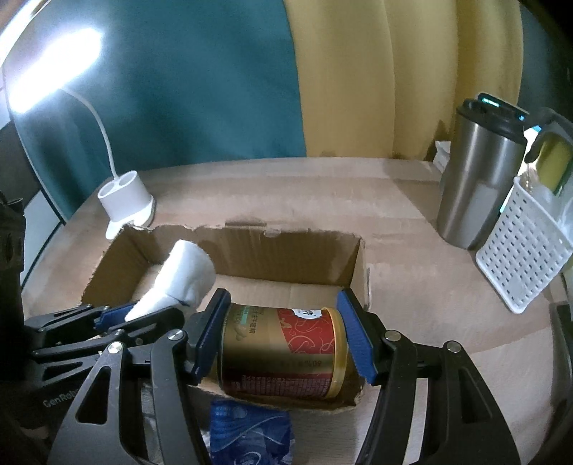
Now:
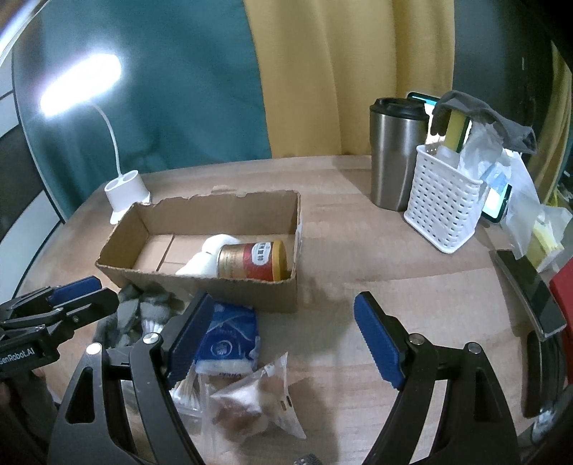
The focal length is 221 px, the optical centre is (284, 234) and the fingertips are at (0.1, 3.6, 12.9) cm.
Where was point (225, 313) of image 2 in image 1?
[249, 418]
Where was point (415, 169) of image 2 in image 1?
[504, 206]
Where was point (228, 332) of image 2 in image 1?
[254, 442]
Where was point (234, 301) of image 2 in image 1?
[262, 403]
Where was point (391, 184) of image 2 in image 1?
[468, 216]
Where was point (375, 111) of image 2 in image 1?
[466, 117]
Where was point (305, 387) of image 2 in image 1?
out of view
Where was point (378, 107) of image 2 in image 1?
[468, 112]
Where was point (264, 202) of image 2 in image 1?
[308, 246]
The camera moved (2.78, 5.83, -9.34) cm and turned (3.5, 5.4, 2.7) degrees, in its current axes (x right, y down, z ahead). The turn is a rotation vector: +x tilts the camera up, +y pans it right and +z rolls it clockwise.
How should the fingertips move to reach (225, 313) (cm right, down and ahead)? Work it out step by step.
Match in image 1: (249, 418)
Lens distortion: too large to triangulate
Estimated depth ~ 19.4 cm
Right of the camera ~ -5.6 cm
Down from the camera ~ 7.4 cm
From the fingertips = (right, down, depth) - fingertips = (-5.6, 7.4, 19.4) - (0.1, 3.6, 12.9) = (-5.7, 3.8, 6.5) cm
Would closing now pinch that exact spot? no
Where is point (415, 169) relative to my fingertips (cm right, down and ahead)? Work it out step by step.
Match in image 1: (504, 206)
Lens distortion: too large to triangulate
Estimated depth ~ 24.3 cm
Right of the camera ~ 17.1 cm
Down from the camera ~ -8.5 cm
From the fingertips = (right, down, depth) - fingertips = (17.1, -8.5, 24.3) - (0.1, 3.6, 12.9) = (17.0, -12.1, 11.4) cm
Would closing now pinch that exact spot? no
